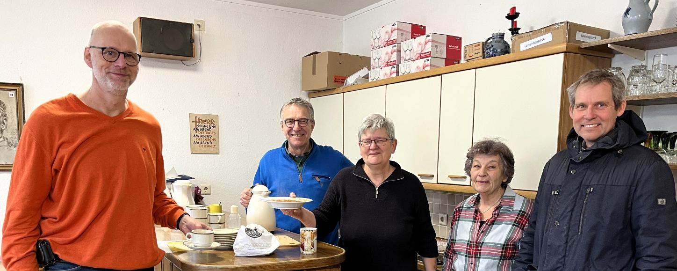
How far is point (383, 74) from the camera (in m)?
3.441
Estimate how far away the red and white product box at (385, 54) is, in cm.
343.6
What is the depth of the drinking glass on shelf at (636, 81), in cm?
211.5
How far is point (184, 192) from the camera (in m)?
2.943
